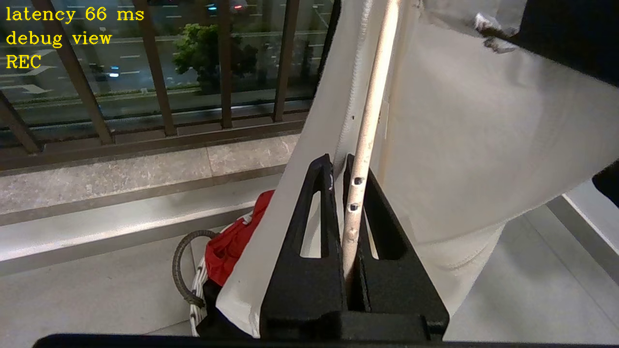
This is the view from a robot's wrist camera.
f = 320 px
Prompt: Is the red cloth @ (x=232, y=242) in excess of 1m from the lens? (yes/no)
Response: No

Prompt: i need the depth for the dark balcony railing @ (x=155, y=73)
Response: About 0.594m

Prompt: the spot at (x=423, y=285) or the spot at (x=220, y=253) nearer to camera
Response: The spot at (x=423, y=285)

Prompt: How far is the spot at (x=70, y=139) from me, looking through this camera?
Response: About 0.668m

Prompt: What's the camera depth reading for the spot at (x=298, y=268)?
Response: About 0.082m

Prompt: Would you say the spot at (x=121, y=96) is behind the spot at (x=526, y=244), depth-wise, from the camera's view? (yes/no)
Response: No

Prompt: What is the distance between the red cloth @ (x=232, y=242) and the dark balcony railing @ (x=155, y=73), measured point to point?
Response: About 0.352m

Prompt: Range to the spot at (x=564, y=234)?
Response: About 1.172m

